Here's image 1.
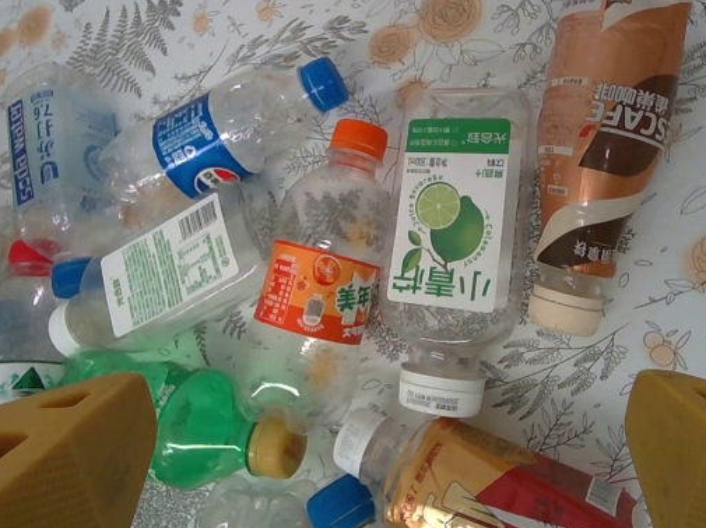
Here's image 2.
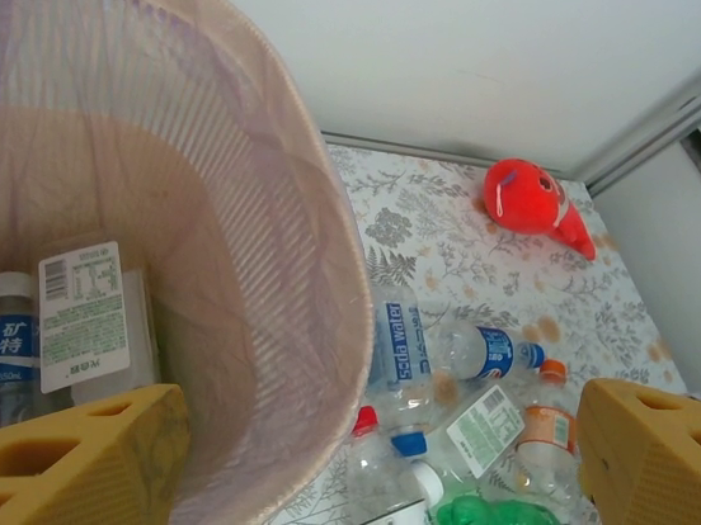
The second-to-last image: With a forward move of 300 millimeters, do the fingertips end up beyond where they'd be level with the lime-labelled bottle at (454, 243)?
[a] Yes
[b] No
a
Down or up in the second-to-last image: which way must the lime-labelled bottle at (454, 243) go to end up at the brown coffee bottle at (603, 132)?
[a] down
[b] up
b
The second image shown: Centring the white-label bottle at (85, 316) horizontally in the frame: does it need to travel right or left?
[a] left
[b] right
b
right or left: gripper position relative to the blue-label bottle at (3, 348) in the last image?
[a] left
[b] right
b
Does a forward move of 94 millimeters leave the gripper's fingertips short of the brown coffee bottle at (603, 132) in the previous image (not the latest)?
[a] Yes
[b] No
a
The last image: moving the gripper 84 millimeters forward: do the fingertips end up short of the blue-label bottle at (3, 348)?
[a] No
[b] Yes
b
